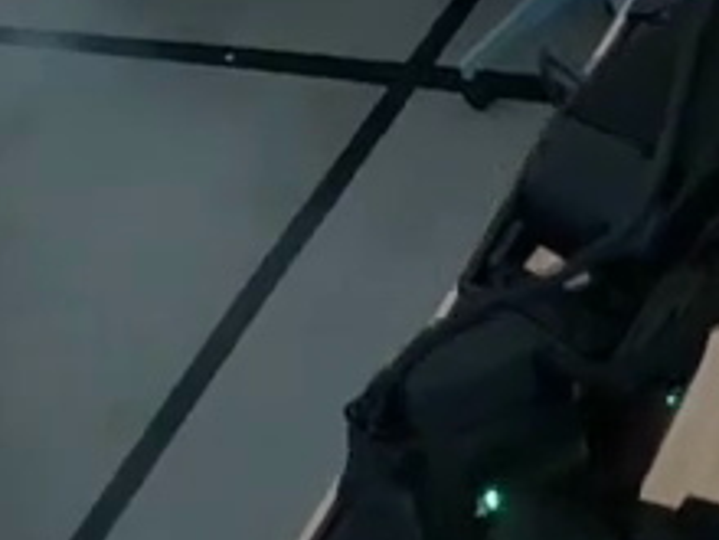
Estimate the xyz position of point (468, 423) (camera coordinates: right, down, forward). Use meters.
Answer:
(0.035, 0.050, 0.336)

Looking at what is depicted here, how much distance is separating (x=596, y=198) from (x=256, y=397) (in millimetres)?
1598

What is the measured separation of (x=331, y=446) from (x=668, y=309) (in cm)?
146.4

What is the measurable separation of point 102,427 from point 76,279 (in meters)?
0.443

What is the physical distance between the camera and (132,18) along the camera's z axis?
296.4 centimetres

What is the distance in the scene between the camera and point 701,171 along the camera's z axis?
326 mm

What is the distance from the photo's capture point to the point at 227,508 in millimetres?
1761

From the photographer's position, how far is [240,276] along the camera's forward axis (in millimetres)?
2129

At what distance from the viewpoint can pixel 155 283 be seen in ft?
7.259

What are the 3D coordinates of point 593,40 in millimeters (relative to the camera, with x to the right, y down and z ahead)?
(462, -448, 2143)

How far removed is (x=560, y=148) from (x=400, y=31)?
216.7cm

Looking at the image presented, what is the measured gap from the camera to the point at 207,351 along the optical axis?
6.647ft

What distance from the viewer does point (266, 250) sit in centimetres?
215.0

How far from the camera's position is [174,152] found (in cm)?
249.1

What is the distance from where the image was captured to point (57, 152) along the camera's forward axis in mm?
2678

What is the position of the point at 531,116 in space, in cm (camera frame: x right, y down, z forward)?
(33.5, -29.6, 210.8)
